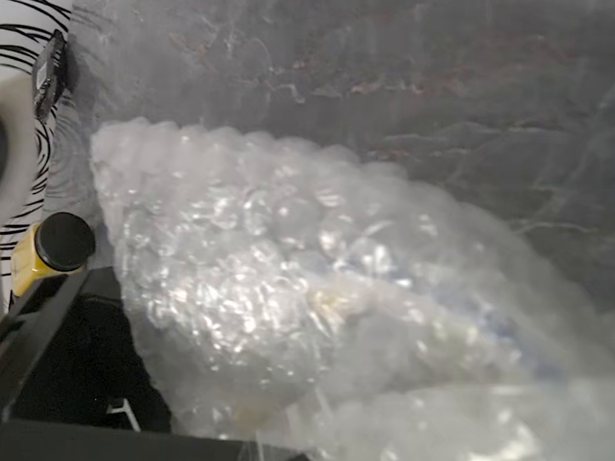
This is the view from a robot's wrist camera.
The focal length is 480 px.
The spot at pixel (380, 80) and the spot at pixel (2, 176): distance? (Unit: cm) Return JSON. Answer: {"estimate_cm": 12.1}
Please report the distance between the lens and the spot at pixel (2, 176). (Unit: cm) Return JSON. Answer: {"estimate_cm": 10.2}
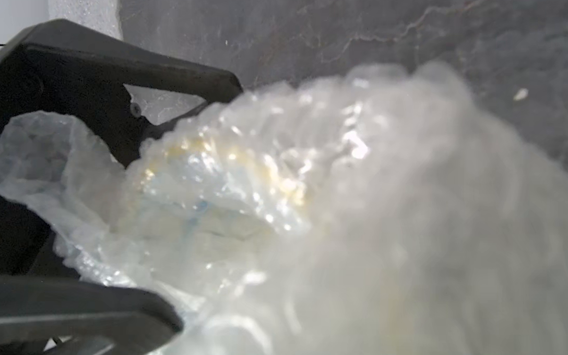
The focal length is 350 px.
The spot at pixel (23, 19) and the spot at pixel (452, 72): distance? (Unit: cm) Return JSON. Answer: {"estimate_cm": 68.8}
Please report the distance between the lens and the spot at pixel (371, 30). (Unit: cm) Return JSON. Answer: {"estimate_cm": 11.3}
